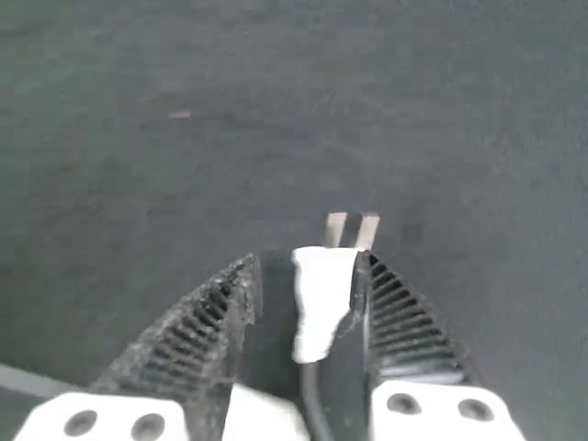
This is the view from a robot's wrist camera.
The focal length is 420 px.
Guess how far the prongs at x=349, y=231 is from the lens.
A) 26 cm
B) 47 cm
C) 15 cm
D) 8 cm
C
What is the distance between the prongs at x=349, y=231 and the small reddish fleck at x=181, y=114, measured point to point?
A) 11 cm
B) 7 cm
B
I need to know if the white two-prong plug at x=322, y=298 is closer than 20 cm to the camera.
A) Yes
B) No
A
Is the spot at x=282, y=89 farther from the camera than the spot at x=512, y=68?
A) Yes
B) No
B
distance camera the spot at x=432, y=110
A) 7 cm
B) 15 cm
B
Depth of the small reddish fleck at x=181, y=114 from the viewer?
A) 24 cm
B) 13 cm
B
